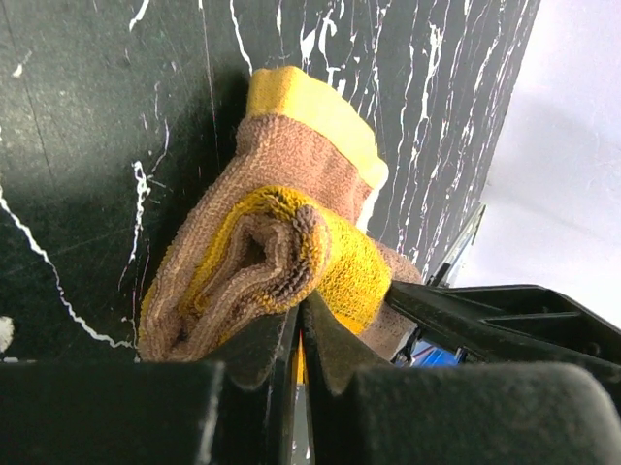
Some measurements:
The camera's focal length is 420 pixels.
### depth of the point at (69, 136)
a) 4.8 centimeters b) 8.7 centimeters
b

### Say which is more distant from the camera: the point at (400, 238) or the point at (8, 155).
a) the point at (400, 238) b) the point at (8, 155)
a

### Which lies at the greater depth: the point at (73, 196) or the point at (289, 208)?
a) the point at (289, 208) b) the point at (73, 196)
a

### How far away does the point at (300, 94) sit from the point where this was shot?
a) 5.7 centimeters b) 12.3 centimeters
b

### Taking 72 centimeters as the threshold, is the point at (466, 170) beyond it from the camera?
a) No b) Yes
a

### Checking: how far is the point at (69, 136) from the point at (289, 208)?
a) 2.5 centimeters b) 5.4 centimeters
b

